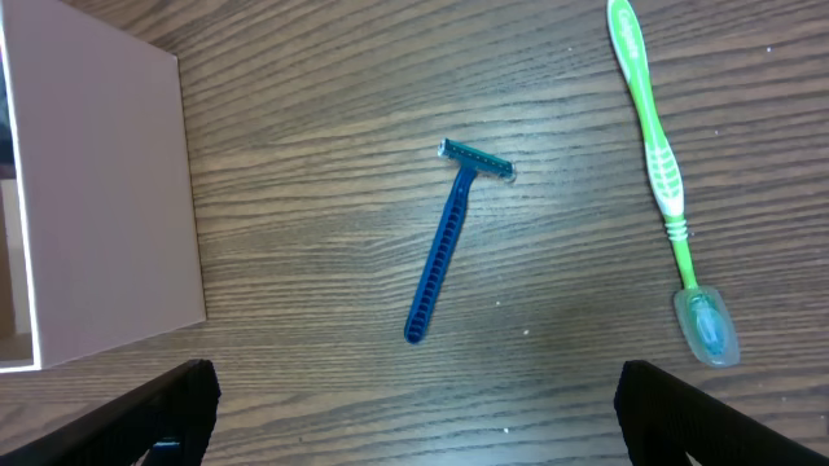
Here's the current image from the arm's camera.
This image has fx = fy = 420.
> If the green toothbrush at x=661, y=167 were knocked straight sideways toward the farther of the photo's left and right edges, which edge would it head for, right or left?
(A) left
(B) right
(A) left
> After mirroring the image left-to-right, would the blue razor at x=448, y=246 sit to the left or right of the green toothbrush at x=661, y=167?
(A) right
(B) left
(A) right
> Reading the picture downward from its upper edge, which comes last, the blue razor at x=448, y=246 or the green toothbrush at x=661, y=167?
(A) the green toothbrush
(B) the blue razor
(B) the blue razor
